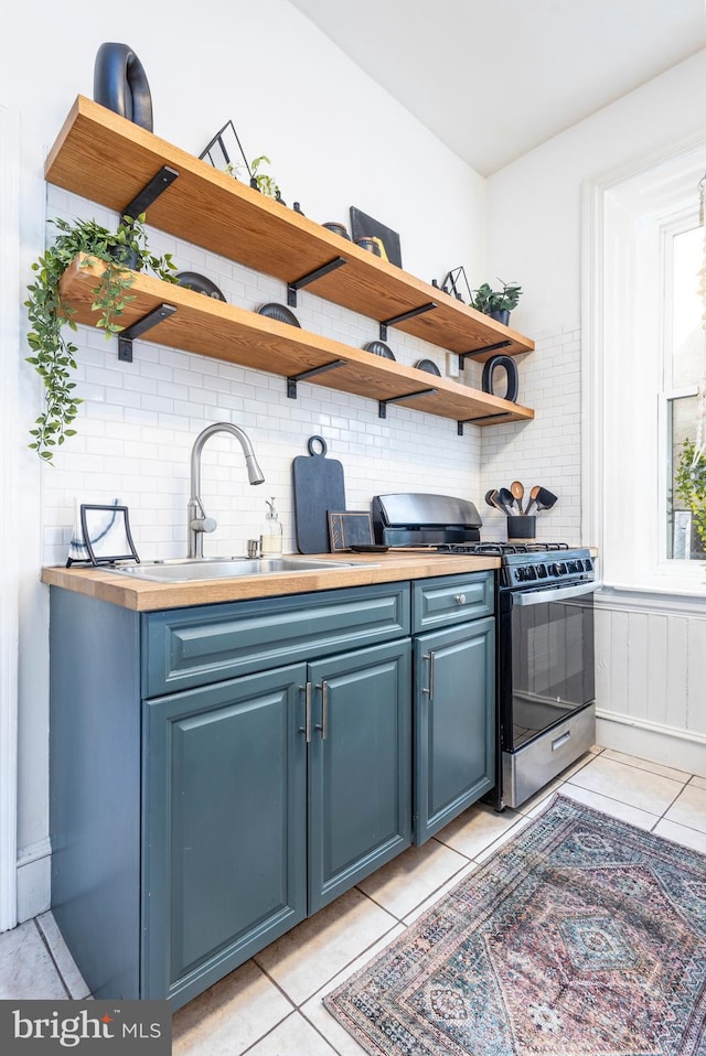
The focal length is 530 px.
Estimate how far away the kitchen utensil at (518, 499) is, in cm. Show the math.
Opposite edges: (513, 481), (523, 513)
True size ≈ 19.1 cm
Apparent size = √((523 - 513)² + (513 - 481)²) = 34 px
Distance from the camera = focal length · true size / apparent size = 530 · 19.1 / 34 = 297.7 cm
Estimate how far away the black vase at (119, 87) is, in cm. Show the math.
Opposite edges: (103, 43), (152, 131)
True size ≈ 28.4 cm
Apparent size = √((152 - 103)² + (131 - 43)²) = 101 px
Distance from the camera = focal length · true size / apparent size = 530 · 28.4 / 101 = 149.0 cm
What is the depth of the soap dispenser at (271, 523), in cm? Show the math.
Opposite edges: (271, 497), (271, 556)
True size ≈ 22.6 cm
Apparent size = 556 - 497 = 59 px
Distance from the camera = focal length · true size / apparent size = 530 · 22.6 / 59 = 203.0 cm
